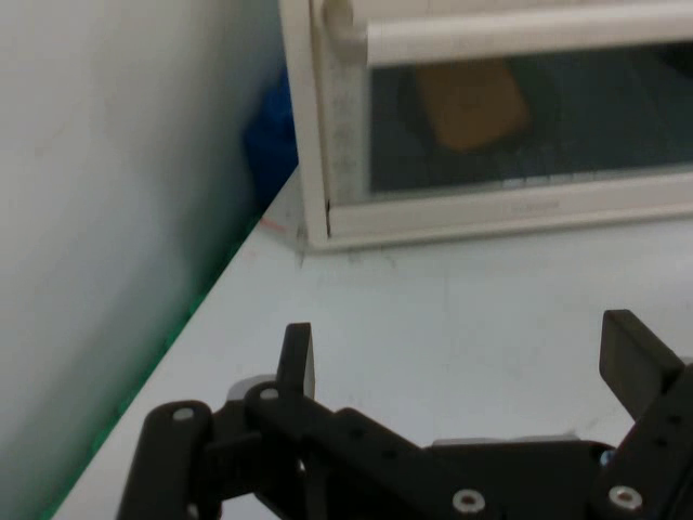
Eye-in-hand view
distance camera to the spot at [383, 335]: 58 cm.
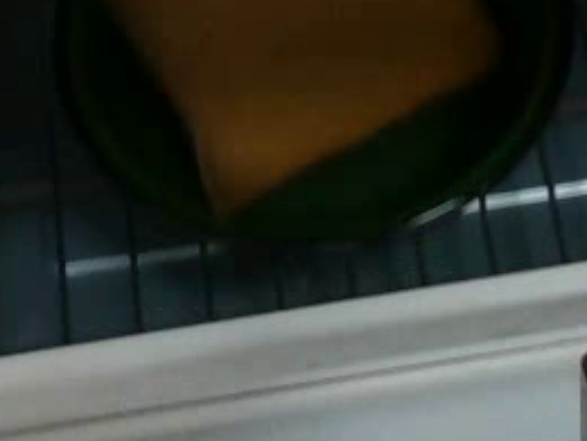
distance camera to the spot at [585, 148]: 44 cm.
